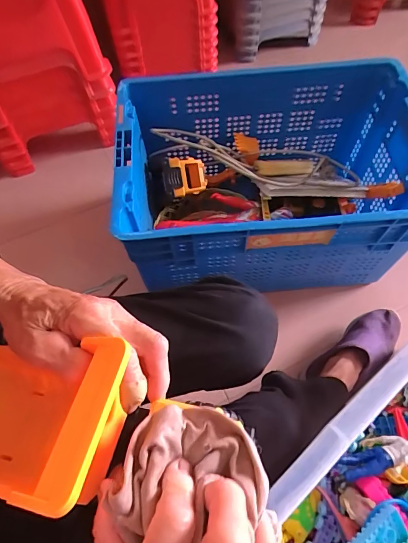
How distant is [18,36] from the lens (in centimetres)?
75.1

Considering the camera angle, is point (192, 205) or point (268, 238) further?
point (192, 205)

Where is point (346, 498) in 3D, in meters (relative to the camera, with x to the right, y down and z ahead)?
(0.222, 0.353, 0.564)

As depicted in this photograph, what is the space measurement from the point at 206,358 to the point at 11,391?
0.174 metres

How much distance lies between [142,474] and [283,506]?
151 millimetres

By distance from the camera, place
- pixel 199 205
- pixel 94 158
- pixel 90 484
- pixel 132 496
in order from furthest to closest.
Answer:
1. pixel 94 158
2. pixel 199 205
3. pixel 90 484
4. pixel 132 496

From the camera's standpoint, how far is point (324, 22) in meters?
1.233

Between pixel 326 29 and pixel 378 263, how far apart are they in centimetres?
94.1

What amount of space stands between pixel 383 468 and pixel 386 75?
75.2 centimetres

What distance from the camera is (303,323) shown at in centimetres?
81.2

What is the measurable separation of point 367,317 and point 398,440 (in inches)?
9.48

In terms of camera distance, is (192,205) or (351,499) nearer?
(351,499)

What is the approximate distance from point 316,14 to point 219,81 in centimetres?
72.1

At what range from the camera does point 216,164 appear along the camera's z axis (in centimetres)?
93.0

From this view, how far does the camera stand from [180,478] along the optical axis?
0.677ft

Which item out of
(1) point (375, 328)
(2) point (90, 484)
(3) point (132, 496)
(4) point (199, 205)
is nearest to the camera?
(3) point (132, 496)

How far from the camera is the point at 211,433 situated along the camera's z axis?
0.228 meters

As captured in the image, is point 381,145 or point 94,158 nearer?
point 381,145

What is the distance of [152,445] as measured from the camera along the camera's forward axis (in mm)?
211

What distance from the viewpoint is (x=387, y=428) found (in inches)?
26.17

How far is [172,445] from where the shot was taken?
221 mm

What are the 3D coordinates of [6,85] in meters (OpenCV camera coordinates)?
(-0.442, -0.417, 0.811)

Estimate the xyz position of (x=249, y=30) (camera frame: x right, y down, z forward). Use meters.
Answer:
(0.137, -0.733, 1.102)
